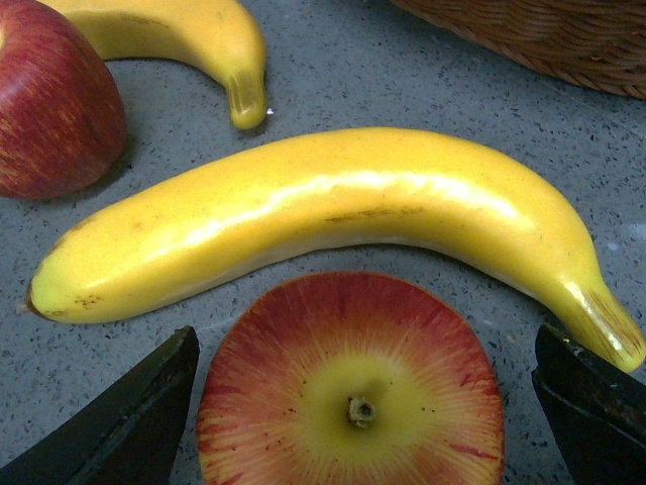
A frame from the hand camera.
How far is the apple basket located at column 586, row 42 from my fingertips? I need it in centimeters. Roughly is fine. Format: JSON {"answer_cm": 17}
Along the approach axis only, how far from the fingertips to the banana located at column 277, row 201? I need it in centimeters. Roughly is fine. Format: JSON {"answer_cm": 4}
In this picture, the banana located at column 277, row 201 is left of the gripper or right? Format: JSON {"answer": "left"}
